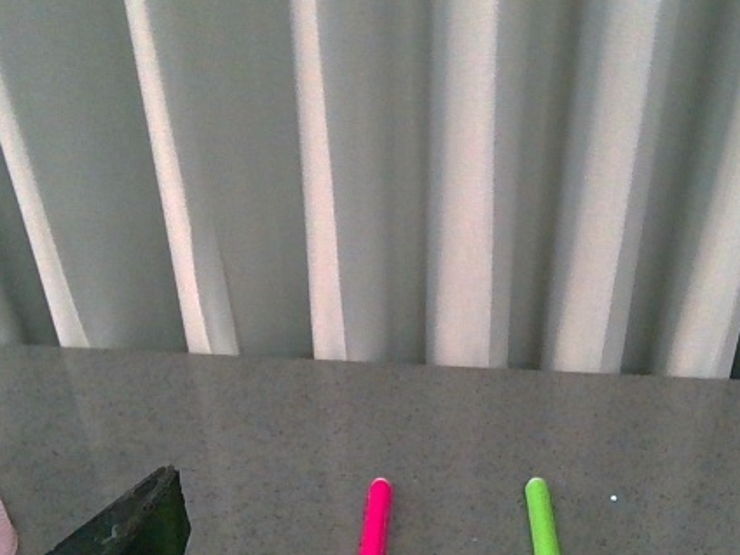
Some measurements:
Q: the depth at the spot at pixel column 548, row 458? No need to be exact. Tell me briefly.
A: Looks like 51 cm.
Q: How far is the spot at pixel column 414, row 166 from me, looking through this camera? No need to be exact. Tell me briefly.
A: Somewhere near 61 cm.
Q: How much farther from the camera is the spot at pixel column 623, row 346 than the spot at pixel column 82, row 482? No need to be exact. Tell me briefly.
A: It's 11 cm deeper.
Q: Does the spot at pixel column 262, row 75 sit beyond the 100 cm mark from the camera?
A: no
